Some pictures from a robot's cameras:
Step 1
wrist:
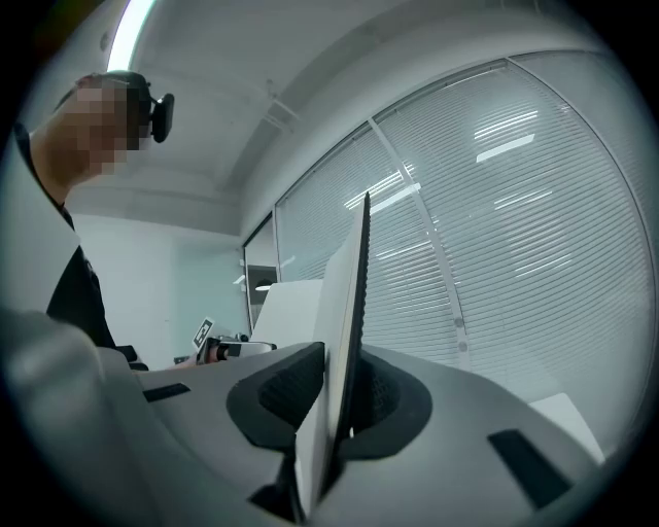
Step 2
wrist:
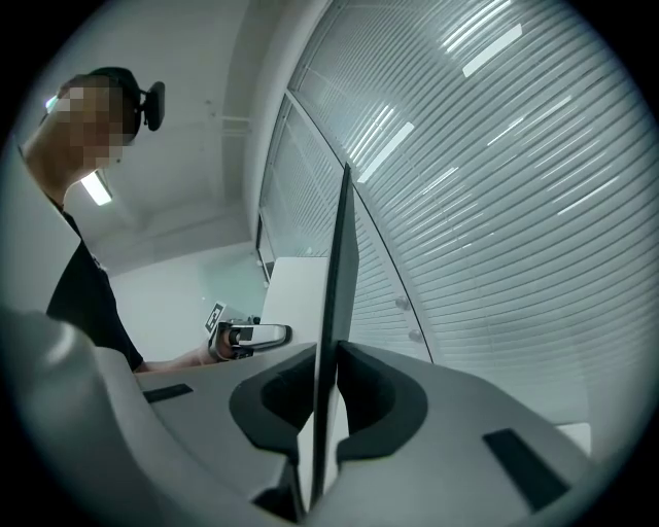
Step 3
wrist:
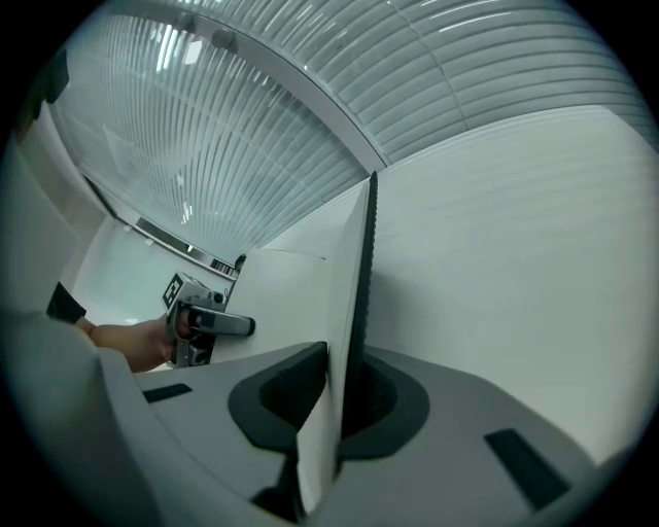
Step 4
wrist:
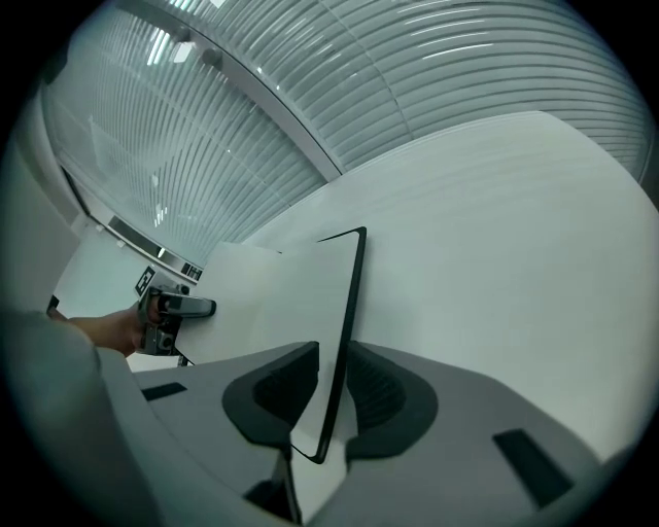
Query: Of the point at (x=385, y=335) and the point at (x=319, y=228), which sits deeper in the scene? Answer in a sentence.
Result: From the camera's viewpoint, the farther of the point at (x=385, y=335) and the point at (x=319, y=228) is the point at (x=319, y=228).
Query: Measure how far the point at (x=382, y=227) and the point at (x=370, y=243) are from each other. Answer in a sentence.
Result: The point at (x=382, y=227) and the point at (x=370, y=243) are 23 millimeters apart.
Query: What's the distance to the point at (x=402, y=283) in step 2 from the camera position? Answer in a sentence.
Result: The camera depth at the point at (x=402, y=283) in step 2 is 447 millimeters.
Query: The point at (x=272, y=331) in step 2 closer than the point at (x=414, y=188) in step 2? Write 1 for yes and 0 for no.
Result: 1
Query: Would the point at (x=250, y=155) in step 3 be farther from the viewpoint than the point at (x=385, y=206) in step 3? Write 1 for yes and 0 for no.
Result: 1
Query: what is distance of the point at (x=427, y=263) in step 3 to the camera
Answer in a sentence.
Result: Along the camera's viewing axis, the point at (x=427, y=263) in step 3 is 124 millimeters out.
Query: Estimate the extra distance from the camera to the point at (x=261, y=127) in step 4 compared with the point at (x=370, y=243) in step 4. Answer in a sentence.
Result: From the viewpoint, the point at (x=261, y=127) in step 4 is farther than the point at (x=370, y=243) in step 4 by approximately 86 millimeters.
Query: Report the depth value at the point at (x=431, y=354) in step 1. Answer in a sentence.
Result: The picture puts the point at (x=431, y=354) in step 1 at a depth of 564 millimeters.
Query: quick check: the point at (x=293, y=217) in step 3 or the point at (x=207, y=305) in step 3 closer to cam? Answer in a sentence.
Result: For the point at (x=293, y=217) in step 3 versus the point at (x=207, y=305) in step 3, closer to the camera is the point at (x=207, y=305) in step 3.
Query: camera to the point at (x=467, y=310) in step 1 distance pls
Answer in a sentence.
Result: Measured from the camera, the point at (x=467, y=310) in step 1 is 505 millimeters away.
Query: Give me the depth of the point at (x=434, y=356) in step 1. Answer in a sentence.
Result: By my estimate, the point at (x=434, y=356) in step 1 is 556 millimeters from the camera.
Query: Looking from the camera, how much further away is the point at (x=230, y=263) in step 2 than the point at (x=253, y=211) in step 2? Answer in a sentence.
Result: How much farther the point at (x=230, y=263) in step 2 is than the point at (x=253, y=211) in step 2 from the camera: 304 millimeters.
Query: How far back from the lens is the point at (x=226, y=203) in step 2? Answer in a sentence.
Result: The z-distance from the camera to the point at (x=226, y=203) in step 2 is 2270 millimeters.
